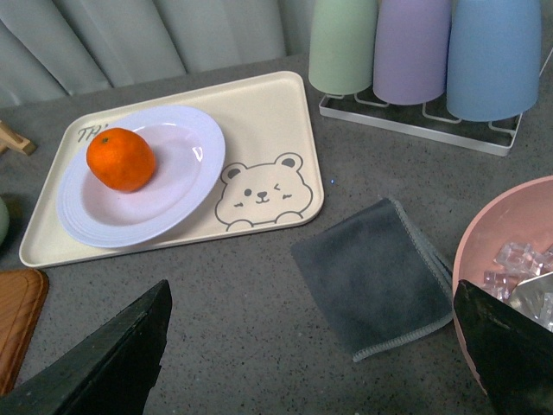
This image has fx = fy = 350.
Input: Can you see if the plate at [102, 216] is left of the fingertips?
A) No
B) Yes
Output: B) Yes
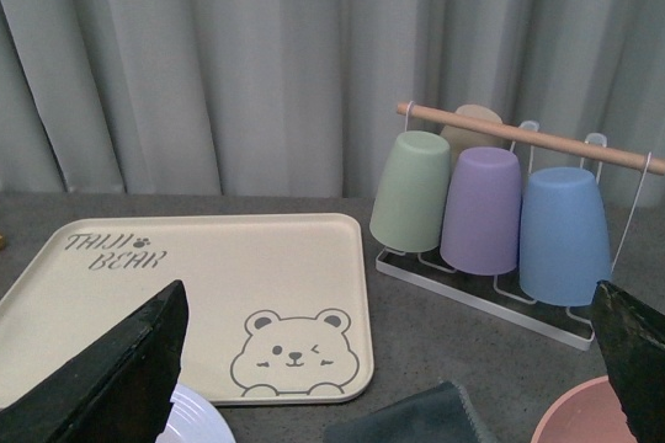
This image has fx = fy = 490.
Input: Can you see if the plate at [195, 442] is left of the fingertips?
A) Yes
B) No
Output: A) Yes
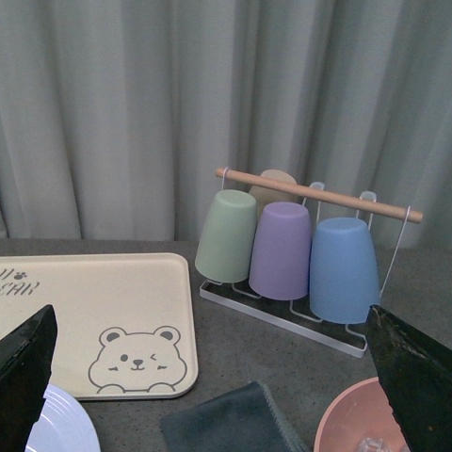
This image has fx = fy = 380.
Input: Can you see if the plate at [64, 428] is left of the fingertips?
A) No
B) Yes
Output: B) Yes
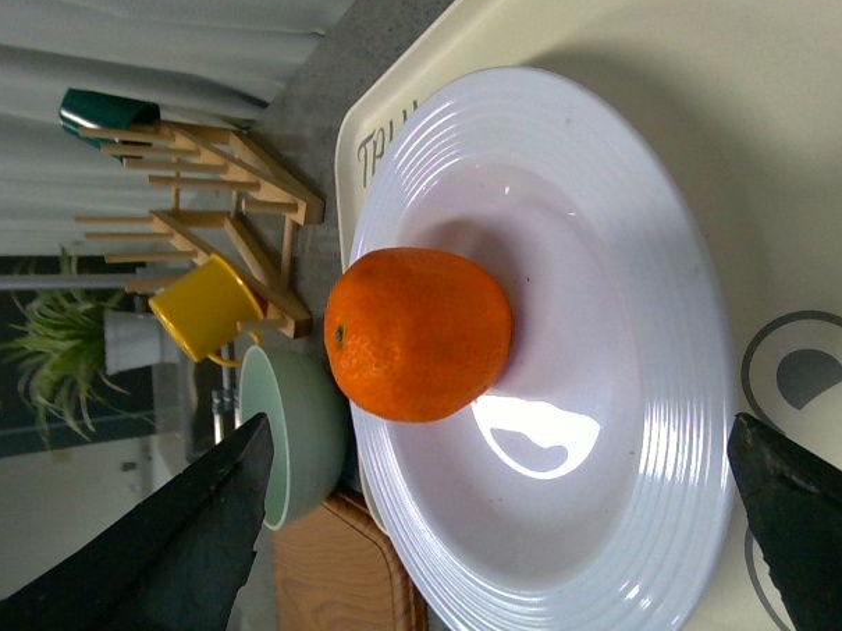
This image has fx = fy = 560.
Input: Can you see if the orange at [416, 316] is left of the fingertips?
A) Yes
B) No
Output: A) Yes
